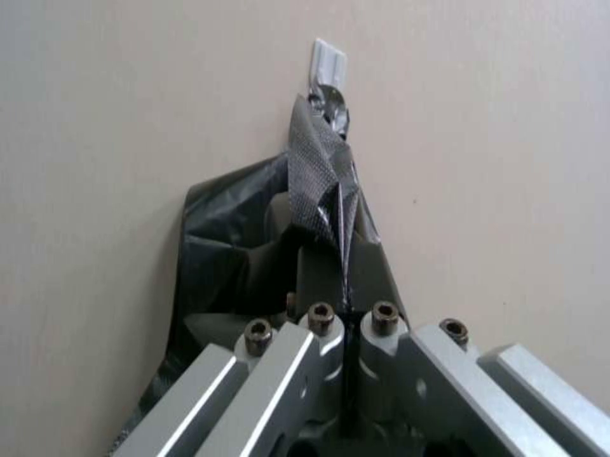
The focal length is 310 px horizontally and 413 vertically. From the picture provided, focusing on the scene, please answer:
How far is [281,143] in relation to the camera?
354mm

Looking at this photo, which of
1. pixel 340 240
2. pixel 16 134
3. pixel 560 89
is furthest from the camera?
pixel 560 89

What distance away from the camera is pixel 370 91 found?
15.97 inches

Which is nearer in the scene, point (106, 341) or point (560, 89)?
point (106, 341)

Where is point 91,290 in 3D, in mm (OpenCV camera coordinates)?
(-199, 41, 285)

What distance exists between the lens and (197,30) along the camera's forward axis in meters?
0.321

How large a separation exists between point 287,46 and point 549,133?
51.3 centimetres

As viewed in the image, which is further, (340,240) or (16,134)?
(16,134)

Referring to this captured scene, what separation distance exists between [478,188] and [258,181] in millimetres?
372

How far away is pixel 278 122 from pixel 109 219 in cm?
18.7

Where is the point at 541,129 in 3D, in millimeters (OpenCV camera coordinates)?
(423, -138, 555)

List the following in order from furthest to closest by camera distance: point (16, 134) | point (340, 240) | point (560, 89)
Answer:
point (560, 89) → point (16, 134) → point (340, 240)

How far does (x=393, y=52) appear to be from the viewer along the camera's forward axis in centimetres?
42.1

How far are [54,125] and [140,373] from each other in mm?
188

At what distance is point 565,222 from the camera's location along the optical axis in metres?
0.591

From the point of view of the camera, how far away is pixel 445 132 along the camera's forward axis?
461 millimetres

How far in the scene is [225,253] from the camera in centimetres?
26.9

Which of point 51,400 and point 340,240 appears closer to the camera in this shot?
point 340,240

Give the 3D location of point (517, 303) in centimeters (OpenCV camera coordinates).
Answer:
(36.6, 9.3, 53.6)

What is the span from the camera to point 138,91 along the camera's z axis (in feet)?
0.984

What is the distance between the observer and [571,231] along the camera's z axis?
598 mm

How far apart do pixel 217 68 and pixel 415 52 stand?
27.8cm

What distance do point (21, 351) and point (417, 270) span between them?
442mm
